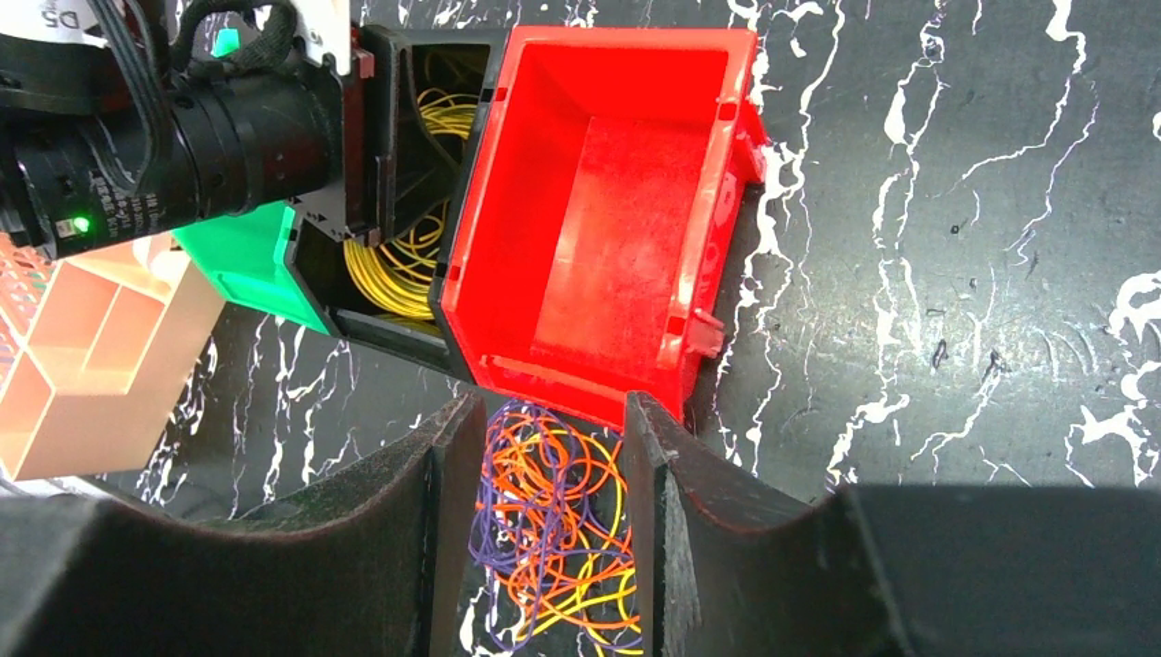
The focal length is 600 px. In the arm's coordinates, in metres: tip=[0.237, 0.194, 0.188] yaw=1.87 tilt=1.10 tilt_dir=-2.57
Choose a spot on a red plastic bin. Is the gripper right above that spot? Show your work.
Red plastic bin: pixel (618, 163)
Where the gripper would land: (720, 416)
Gap right in the picture ≈ -0.050 m
Gap up in the picture ≈ 0.142 m
Picture right, in the arm's axes = (cos(yaw), sin(yaw)) = (cos(1.87), sin(1.87)) = (-0.295, 0.956)
Picture up, in the arm's axes = (-sin(yaw), cos(yaw)) = (-0.956, -0.295)
Move = gap right × picture right + gap up × picture up = -0.050 × (-0.295, 0.956) + 0.142 × (-0.956, -0.295) = (-0.121, -0.090) m
Target = tip + move = (0.237, 0.194) + (-0.121, -0.090) = (0.116, 0.104) m
Distance to move = √((-0.121)² + (-0.090)²) = 0.151 m
Lined up (within 0.02 m)? 0.151 ≥ 0.02, so no
